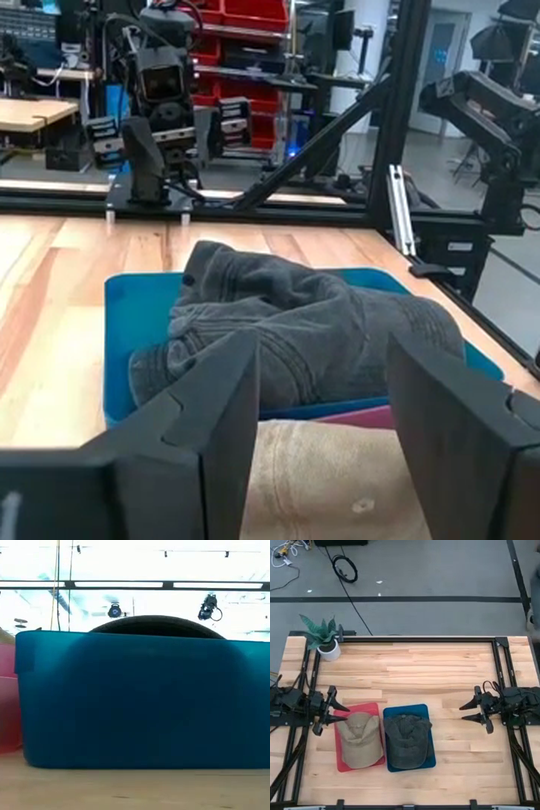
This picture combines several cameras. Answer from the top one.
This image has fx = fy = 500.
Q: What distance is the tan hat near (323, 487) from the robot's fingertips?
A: 12.2cm
